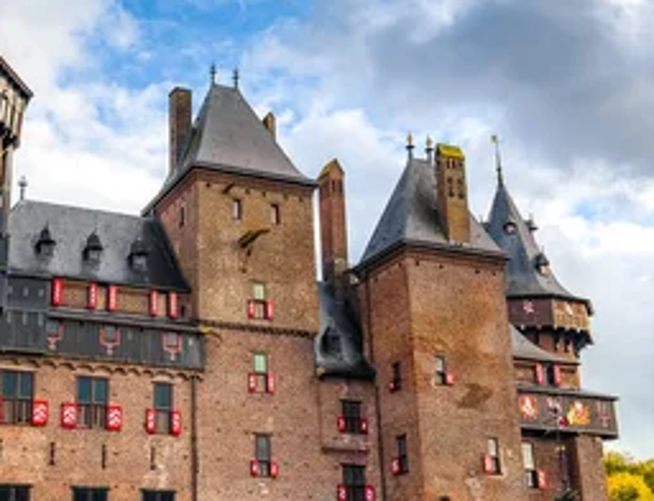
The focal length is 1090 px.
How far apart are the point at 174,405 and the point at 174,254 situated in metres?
6.49

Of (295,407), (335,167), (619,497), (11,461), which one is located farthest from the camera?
(619,497)

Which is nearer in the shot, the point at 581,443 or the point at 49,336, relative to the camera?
the point at 49,336

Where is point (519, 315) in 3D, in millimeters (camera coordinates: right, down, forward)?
(8870, 3072, 53055)

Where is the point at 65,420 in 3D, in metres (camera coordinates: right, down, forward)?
(-8.64, 5.64, 35.33)

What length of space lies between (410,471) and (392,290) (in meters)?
7.00

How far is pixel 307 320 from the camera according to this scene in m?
41.2

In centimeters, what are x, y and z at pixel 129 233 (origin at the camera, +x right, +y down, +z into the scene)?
(-756, -64, 4129)

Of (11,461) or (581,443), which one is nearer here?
(11,461)

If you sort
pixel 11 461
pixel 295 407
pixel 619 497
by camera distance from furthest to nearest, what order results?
pixel 619 497, pixel 295 407, pixel 11 461

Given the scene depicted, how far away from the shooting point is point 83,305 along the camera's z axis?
3715 centimetres

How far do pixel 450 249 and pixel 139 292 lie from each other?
12.4 meters

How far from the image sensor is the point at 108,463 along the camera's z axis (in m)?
35.8

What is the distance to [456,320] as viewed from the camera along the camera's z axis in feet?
140

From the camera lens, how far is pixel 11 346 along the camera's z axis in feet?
114

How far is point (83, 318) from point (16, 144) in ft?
20.9

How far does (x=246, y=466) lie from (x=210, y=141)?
1243 centimetres

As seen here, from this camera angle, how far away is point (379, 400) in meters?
42.2

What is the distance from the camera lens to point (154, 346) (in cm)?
3781

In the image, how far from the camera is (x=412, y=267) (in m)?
42.4

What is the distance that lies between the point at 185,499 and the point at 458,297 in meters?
13.3

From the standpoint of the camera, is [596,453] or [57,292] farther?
[596,453]

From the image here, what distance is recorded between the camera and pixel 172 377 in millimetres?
37879
